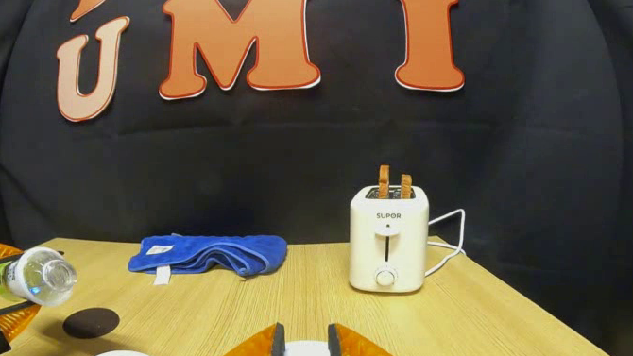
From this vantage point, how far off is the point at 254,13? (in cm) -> 56.7 cm.
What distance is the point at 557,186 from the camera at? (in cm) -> 48.7 cm.
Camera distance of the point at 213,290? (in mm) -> 469 mm.
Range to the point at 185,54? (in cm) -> 60.0 cm.
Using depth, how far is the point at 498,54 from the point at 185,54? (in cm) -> 69.0 cm.
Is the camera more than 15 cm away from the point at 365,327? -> Yes.
